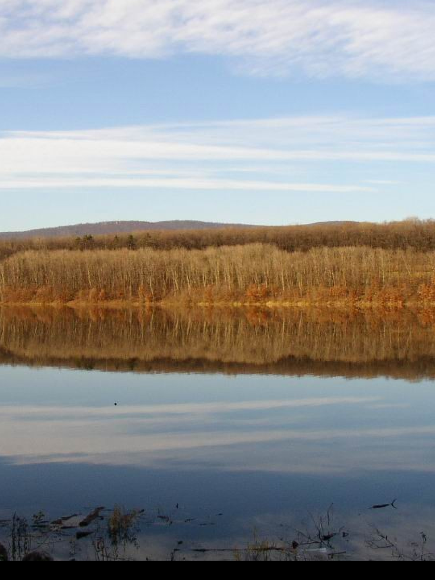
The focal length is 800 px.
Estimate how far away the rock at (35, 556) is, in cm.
724.6
